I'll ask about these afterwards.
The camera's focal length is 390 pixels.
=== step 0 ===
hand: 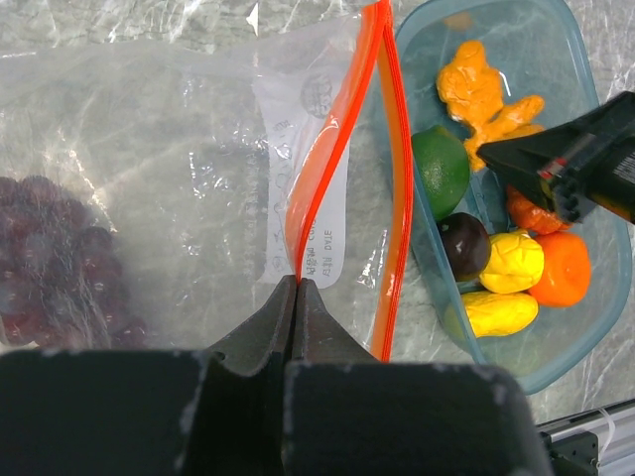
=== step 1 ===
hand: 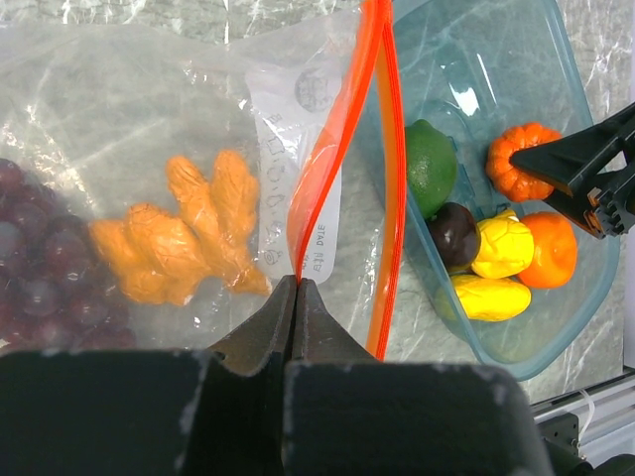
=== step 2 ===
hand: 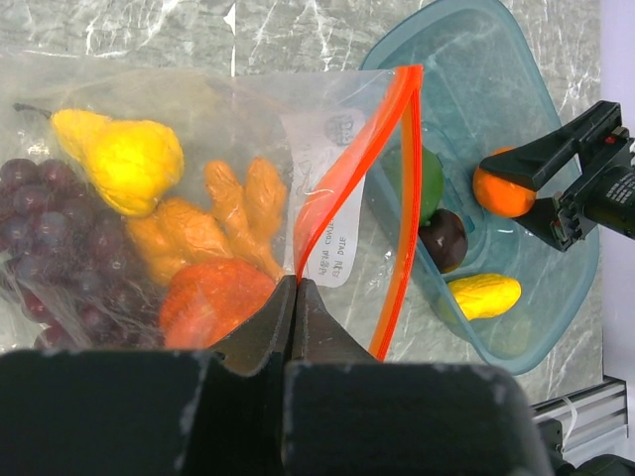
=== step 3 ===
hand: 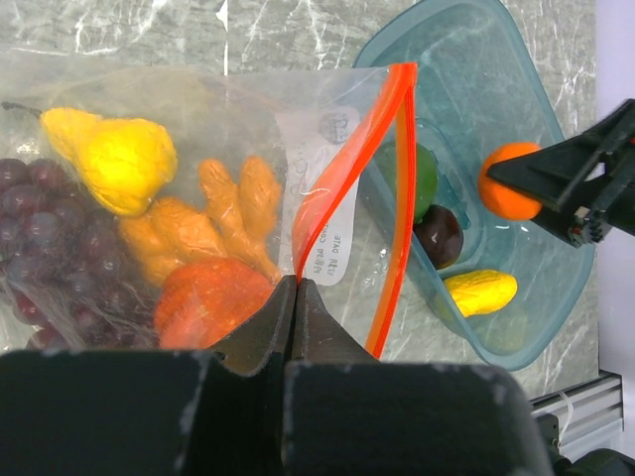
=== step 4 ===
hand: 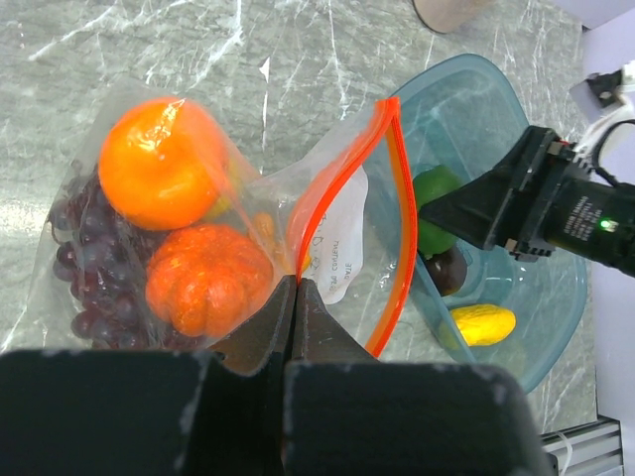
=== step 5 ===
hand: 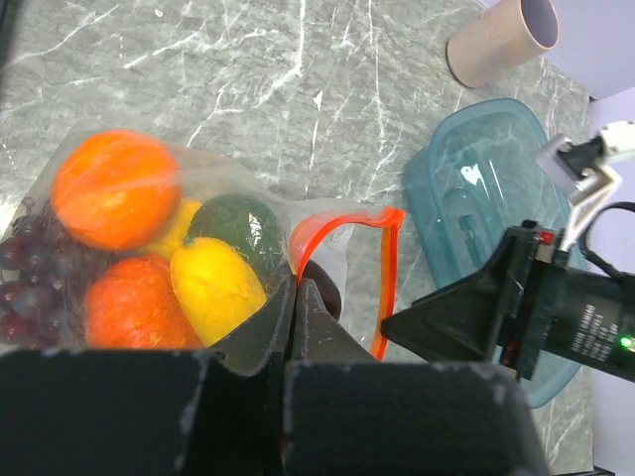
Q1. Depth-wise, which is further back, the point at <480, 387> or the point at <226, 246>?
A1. point at <226, 246>

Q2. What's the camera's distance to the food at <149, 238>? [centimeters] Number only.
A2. 25.2

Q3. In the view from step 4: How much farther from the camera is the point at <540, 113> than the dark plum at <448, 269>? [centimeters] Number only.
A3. 19.8

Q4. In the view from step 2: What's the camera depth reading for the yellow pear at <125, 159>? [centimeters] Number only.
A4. 24.6

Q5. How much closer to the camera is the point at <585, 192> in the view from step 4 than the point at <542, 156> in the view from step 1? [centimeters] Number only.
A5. 7.5

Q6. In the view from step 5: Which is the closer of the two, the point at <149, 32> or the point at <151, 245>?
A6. point at <151, 245>

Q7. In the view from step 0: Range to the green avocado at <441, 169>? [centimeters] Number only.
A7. 33.3

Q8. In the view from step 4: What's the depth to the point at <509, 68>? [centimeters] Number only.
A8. 58.7

